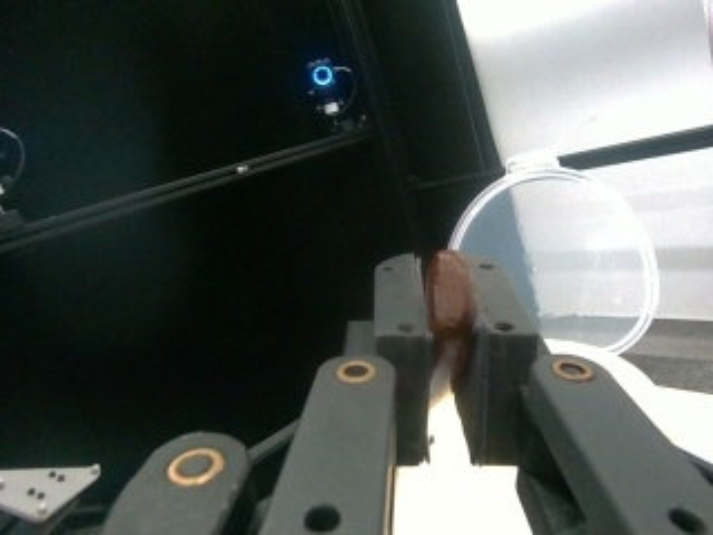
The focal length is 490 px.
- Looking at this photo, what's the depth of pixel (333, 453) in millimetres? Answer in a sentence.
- Pixel (333, 453) has a depth from the camera of 56mm.
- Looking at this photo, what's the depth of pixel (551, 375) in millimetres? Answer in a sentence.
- Pixel (551, 375) has a depth from the camera of 68mm.
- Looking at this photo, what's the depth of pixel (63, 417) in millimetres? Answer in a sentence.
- Pixel (63, 417) has a depth from the camera of 1098mm.
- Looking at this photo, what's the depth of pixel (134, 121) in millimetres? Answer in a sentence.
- Pixel (134, 121) has a depth from the camera of 1166mm.
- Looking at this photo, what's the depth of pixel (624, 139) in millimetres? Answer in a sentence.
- Pixel (624, 139) has a depth from the camera of 1556mm.
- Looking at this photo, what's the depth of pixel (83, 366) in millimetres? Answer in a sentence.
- Pixel (83, 366) has a depth from the camera of 1117mm.
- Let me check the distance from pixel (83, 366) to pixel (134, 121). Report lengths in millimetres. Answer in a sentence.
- A string stretched from pixel (83, 366) to pixel (134, 121) would measure 571mm.
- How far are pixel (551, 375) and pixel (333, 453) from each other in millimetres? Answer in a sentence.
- The 3D distance between pixel (551, 375) and pixel (333, 453) comes to 33mm.
